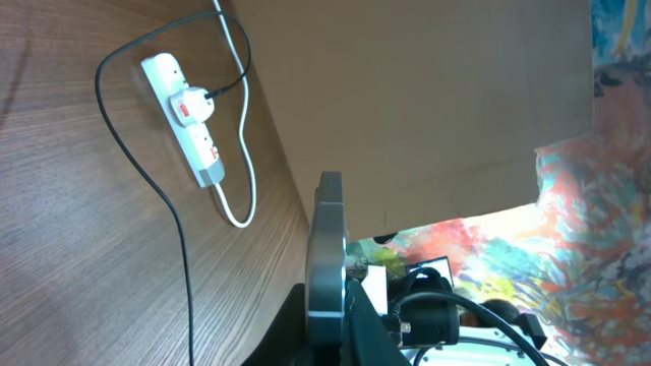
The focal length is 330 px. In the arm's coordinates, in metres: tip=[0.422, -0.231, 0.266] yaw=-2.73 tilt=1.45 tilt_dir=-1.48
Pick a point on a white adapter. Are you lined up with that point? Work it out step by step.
White adapter: at (186, 106)
Where the gripper would land if lowered straight down: left of the image
Gap right in the image ≈ 0.081 m
Gap up in the image ≈ 0.349 m
Image right, in the arm's axes = (cos(yaw), sin(yaw)) = (cos(-2.73), sin(-2.73)) = (-0.916, -0.400)
Image up, in the arm's axes = (-sin(yaw), cos(yaw)) = (0.400, -0.916)
Move = gap right × image right + gap up × image up = 0.081 × (-0.916, -0.400) + 0.349 × (0.400, -0.916) = (0.065, -0.352) m
Target = tip + move = (0.422, -0.231) + (0.065, -0.352) = (0.487, -0.583) m
Length of the move = √(0.065² + (-0.352)²) = 0.358 m
Lined up (within 0.02 m)? 0.358 ≥ 0.02, so no
